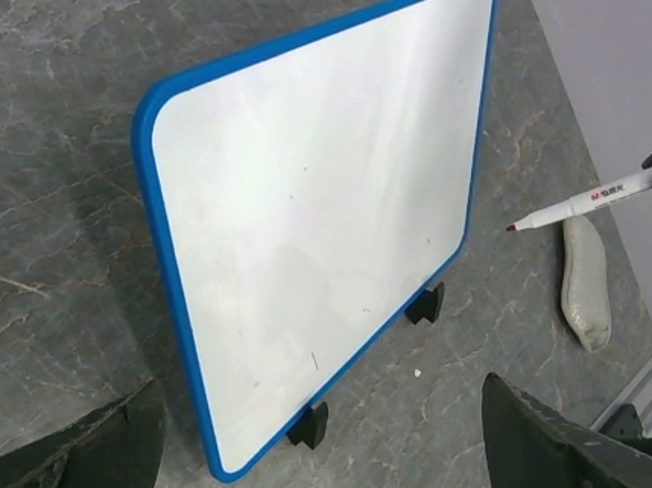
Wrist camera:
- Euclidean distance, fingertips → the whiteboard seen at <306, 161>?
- My estimate: 0.156 metres.
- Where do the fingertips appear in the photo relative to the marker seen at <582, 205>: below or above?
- In the photo, the fingertips are below the marker seen at <582, 205>.
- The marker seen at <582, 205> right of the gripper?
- Yes.
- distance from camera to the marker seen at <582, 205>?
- The marker seen at <582, 205> sits about 0.300 metres away.
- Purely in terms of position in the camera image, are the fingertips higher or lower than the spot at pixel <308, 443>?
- In the camera image, the fingertips appear higher than the spot at pixel <308, 443>.
